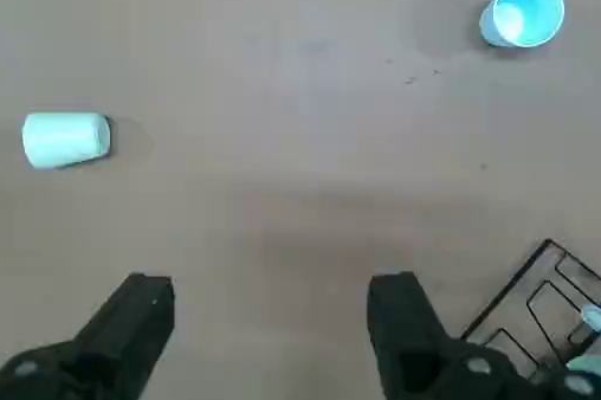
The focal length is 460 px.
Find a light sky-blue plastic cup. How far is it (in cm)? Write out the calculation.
Pixel: (58, 139)
Opposite edges: (66, 113), (66, 165)
Apparent size = 165 - 113 = 52 px
Physical size: about 6.7 cm
Depth = focal length * physical size / apparent size = 460 * 6.7 / 52 = 59.3 cm
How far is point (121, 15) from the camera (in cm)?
60.5
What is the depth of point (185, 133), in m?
0.612
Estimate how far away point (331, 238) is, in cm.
61.2
